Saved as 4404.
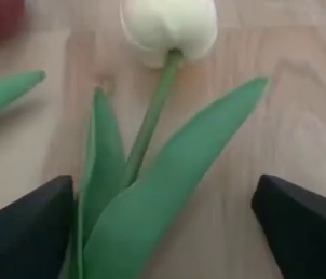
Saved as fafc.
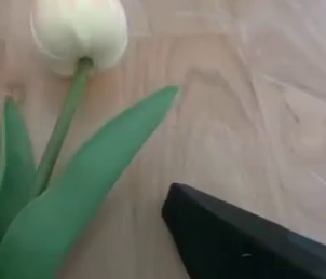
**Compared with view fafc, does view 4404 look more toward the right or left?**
left

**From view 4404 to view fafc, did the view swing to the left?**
no

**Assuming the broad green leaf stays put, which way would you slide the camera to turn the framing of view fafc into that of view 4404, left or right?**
left

